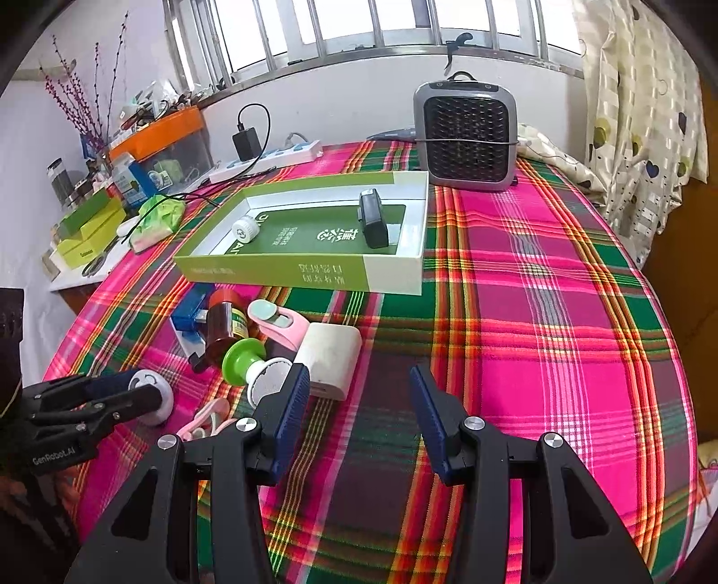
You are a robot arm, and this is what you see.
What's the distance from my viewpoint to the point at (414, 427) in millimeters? 131
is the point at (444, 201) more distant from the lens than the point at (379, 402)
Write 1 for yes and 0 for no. 1
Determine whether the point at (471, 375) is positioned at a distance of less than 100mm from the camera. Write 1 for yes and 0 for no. 0
